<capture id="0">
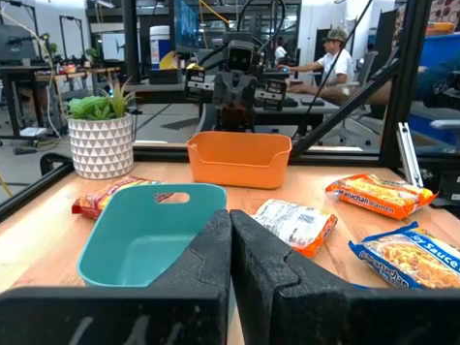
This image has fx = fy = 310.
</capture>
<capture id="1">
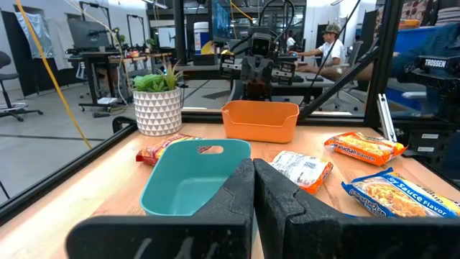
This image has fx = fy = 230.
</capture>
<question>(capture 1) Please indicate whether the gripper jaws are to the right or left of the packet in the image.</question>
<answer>left</answer>
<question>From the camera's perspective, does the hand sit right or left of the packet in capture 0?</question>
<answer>left</answer>
